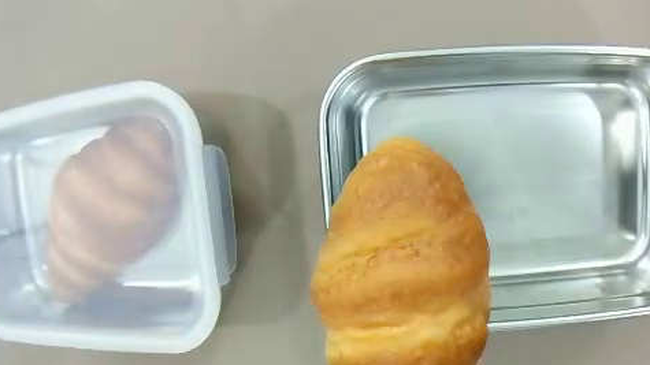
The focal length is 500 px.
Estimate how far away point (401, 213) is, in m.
0.103
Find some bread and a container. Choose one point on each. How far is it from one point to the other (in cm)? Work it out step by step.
Bread: pixel (400, 289), depth ≈ 10.0 cm
Container: pixel (579, 145), depth ≈ 26.1 cm
Offset across the image ≈ 11.5 cm
Depth offset = 26.1 - 10.0 = 16.1 cm
Total distance = √(offset across the image² + depth offset²) = √(11.5² + 16.1²) = 19.8 cm
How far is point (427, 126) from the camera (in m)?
0.261
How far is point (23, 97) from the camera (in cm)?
26.4
